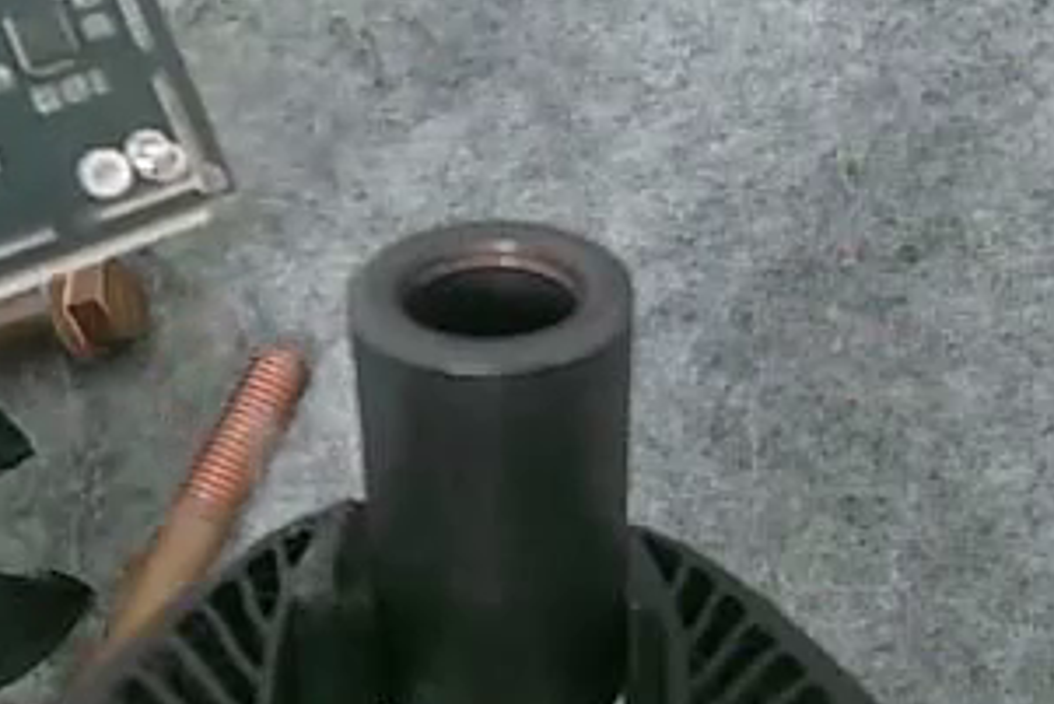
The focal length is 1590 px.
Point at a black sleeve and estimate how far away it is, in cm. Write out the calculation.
Pixel: (488, 460)
Edges: (365, 492), (628, 492)
Apparent size = 628 - 365 = 263 px
True size ≈ 2.0 cm
Distance = focal length × true size / apparent size = 1590 × 2.0 / 263 = 12.1 cm
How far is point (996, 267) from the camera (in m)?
0.235
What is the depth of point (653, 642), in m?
0.120
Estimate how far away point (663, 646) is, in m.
0.118
